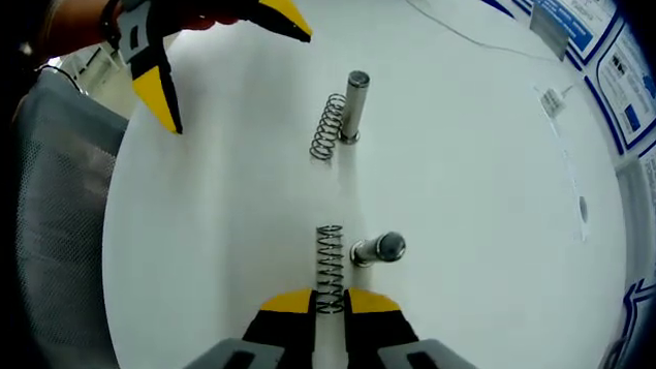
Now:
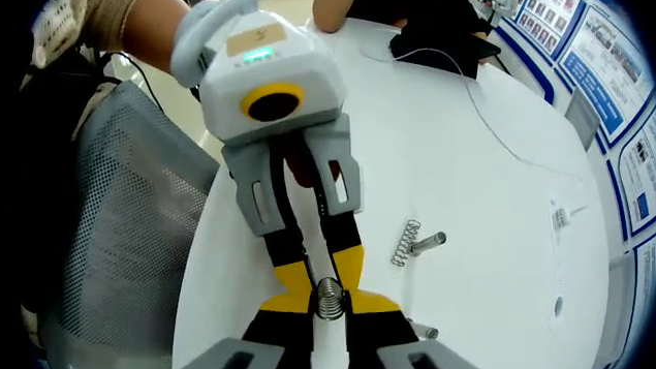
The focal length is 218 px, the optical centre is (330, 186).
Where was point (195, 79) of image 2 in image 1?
moved
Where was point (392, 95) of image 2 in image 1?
[305, 6]
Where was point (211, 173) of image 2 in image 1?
[120, 130]
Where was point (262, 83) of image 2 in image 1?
moved
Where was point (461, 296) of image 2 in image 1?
[450, 197]
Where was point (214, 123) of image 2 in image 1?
moved
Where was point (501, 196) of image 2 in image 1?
[468, 74]
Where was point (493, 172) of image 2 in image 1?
[448, 52]
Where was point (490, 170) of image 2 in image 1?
[443, 50]
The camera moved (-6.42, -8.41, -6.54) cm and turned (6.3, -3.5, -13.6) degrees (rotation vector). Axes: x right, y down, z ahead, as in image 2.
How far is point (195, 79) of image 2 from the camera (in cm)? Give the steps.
Match in image 1: it moved, so can't triangulate
Depth ≈ 8.4 cm
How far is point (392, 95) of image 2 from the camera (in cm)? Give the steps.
Match in image 1: (305, 6)
Lens distortion: too large to triangulate
Depth ≈ 32.9 cm
